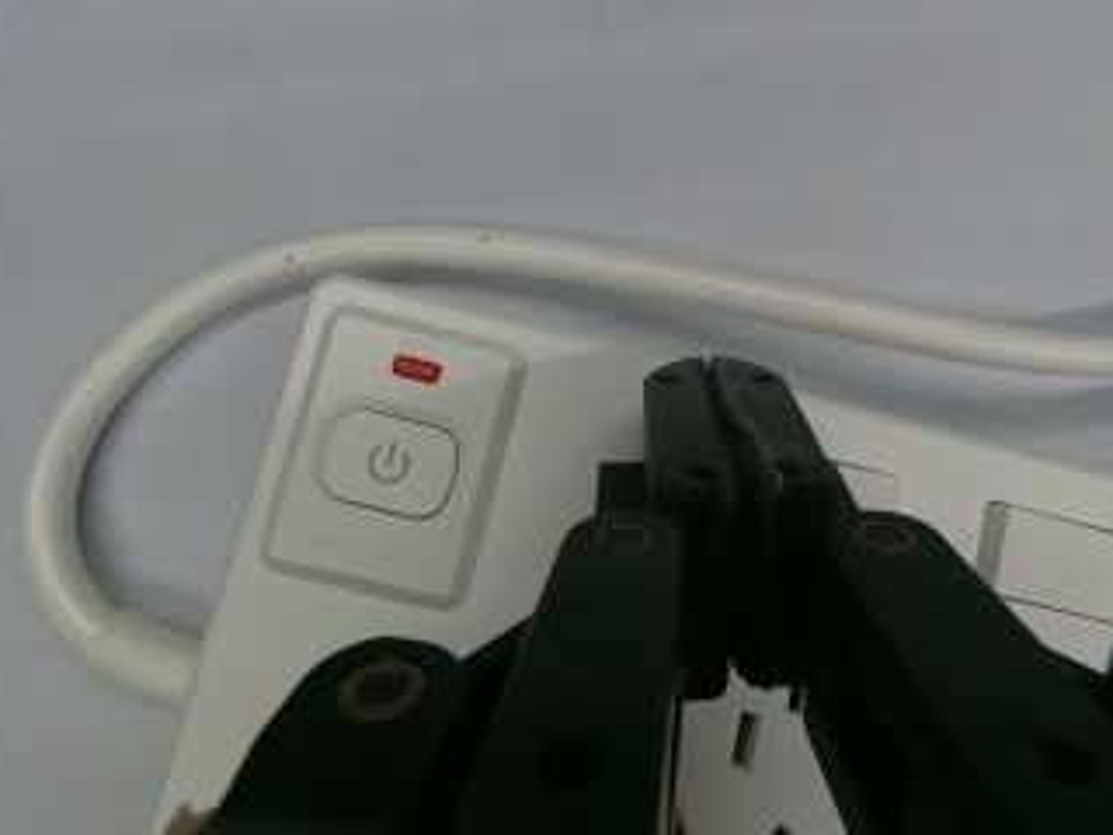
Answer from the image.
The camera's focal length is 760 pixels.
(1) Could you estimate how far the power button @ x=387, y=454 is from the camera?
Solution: 105 millimetres
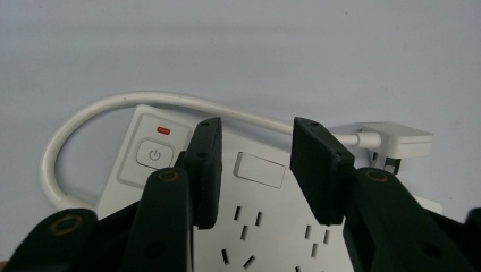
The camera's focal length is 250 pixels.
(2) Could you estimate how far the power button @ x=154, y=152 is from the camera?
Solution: 128 millimetres
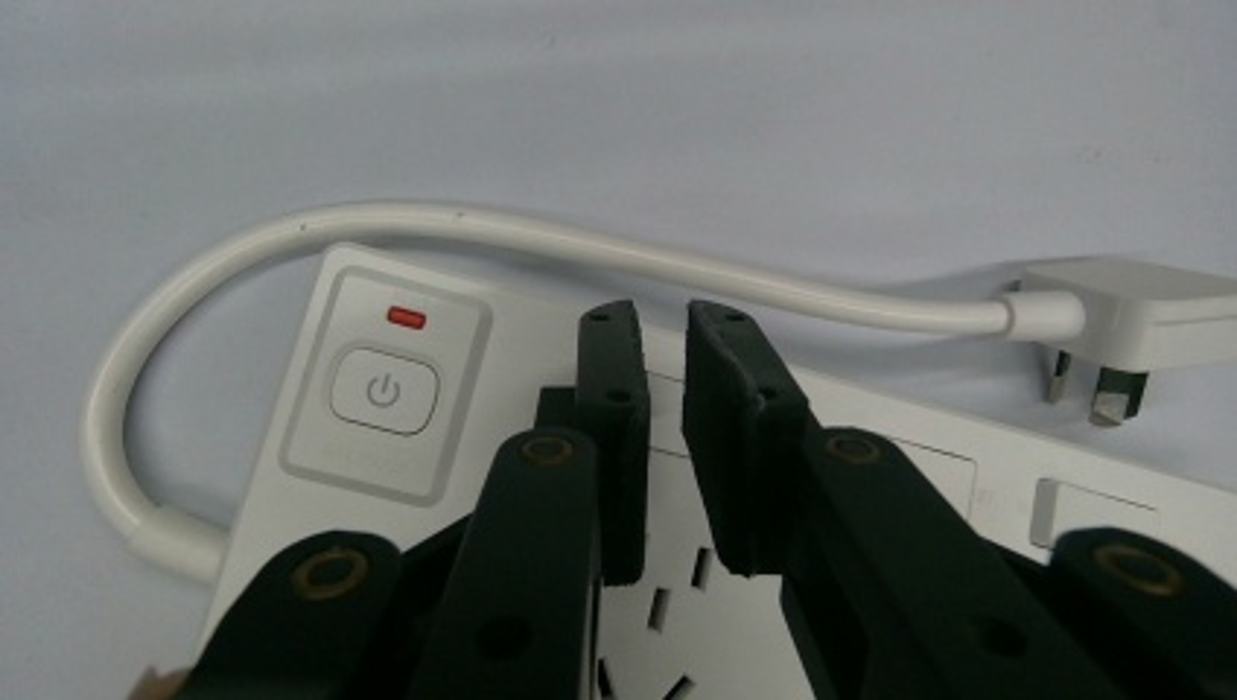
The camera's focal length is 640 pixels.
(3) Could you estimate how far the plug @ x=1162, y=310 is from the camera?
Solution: 128 millimetres
